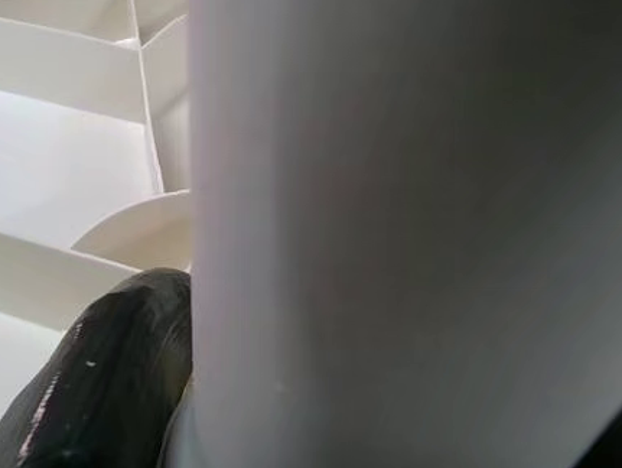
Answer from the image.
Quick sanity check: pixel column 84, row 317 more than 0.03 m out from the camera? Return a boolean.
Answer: True
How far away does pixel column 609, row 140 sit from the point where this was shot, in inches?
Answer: 2.0 in
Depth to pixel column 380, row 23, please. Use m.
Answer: 0.046 m
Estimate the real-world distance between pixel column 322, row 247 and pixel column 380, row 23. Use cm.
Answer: 2.0 cm
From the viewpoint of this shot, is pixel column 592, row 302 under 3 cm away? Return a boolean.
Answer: False
